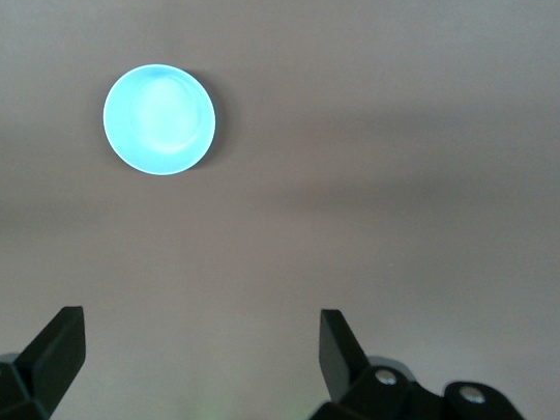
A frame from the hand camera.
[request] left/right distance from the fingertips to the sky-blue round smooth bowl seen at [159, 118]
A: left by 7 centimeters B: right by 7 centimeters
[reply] A: left by 7 centimeters
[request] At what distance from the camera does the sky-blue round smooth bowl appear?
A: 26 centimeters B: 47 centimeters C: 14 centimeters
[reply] B: 47 centimeters
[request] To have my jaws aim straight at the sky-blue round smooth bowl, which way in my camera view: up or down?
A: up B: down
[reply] A: up
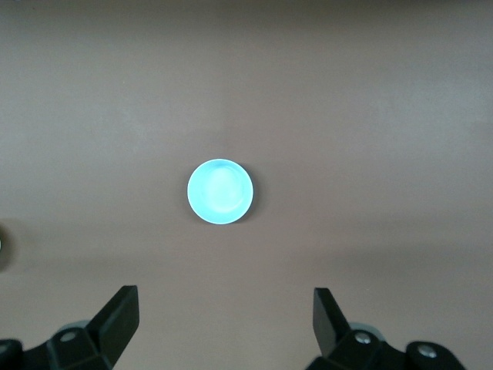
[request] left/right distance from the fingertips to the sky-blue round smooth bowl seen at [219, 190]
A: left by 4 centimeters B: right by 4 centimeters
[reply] A: left by 4 centimeters
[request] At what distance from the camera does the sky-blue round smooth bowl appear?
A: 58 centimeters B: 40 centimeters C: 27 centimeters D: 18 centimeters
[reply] A: 58 centimeters
